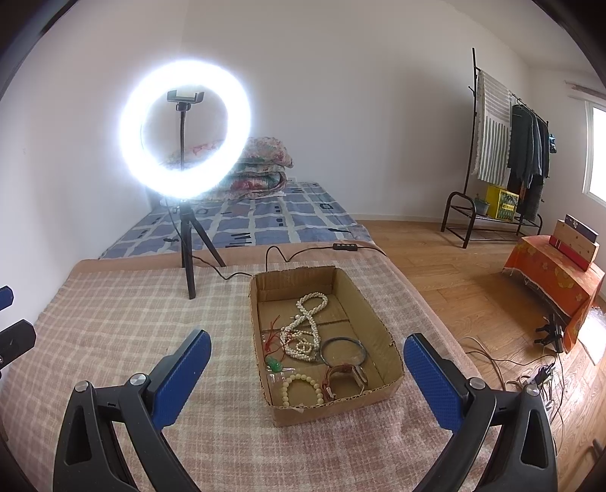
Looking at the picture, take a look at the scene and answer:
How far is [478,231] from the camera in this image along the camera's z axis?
1.836 meters

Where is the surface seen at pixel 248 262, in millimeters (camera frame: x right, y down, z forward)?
(-141, -2, 570)

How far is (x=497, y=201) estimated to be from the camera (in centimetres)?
145.0

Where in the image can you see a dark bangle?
(344,350)

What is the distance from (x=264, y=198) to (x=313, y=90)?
925 mm

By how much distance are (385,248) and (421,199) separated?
0.795 meters

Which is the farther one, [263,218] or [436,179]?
[436,179]

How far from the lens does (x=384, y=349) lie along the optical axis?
29.5 cm

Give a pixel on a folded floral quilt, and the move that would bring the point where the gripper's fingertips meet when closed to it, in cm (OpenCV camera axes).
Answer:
(261,167), offset (-21.8, -51.9, 95.7)

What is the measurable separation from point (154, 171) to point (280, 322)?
0.380 metres

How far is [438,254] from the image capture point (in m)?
1.392

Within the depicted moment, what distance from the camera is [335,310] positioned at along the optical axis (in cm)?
41.9

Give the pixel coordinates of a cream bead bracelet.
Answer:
[303, 390]

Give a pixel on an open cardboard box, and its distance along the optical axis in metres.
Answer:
(358,316), 0.371 metres

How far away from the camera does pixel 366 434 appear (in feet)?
0.732

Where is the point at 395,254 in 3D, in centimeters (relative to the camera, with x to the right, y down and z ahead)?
(55.0, -5.2, 135.3)

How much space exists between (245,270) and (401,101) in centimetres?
176.9

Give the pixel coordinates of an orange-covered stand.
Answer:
[553,273]

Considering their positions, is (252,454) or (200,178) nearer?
(252,454)

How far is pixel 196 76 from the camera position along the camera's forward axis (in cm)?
27.3

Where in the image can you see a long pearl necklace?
[307, 326]

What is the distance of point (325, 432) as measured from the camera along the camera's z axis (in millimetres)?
229

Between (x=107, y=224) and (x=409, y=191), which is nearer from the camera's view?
(x=107, y=224)
